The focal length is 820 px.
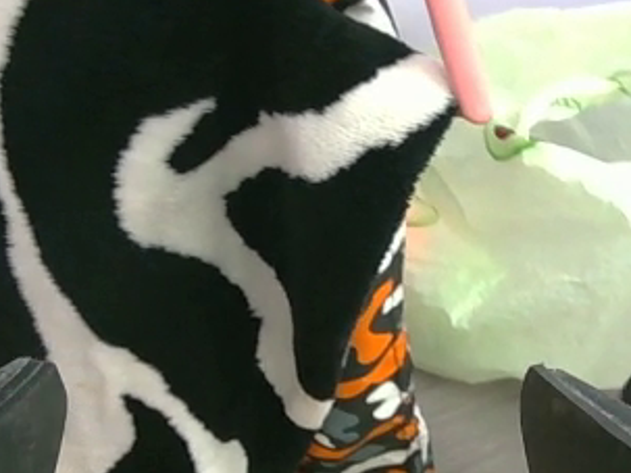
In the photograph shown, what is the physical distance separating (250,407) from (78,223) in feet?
0.488

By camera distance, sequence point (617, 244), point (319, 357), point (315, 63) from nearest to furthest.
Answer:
point (315, 63) < point (319, 357) < point (617, 244)

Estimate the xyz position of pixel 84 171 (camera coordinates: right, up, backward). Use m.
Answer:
(-0.067, 0.019, -0.239)

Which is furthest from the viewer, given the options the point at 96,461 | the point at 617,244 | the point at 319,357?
the point at 617,244

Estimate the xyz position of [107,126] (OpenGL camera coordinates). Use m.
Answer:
(-0.058, 0.030, -0.228)

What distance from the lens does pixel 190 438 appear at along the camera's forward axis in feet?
1.080

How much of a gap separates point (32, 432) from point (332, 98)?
4.46 inches

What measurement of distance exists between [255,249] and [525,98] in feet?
1.406

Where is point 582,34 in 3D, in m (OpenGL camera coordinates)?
(0.209, 0.158, -0.651)

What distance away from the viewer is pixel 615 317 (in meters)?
0.536

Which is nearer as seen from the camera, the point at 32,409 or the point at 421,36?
the point at 32,409

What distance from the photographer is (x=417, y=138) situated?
0.209 meters

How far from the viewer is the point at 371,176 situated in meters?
0.213

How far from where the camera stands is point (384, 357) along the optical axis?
1.214 ft

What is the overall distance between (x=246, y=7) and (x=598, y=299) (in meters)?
0.392

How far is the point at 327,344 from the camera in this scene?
279mm

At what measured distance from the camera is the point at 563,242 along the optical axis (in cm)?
53.9

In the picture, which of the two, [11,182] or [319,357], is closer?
[11,182]

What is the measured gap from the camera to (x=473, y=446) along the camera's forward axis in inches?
24.10

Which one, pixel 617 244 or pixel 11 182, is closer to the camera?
pixel 11 182

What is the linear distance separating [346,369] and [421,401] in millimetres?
284

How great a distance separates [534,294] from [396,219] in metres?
0.362

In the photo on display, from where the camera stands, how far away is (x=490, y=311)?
581 mm
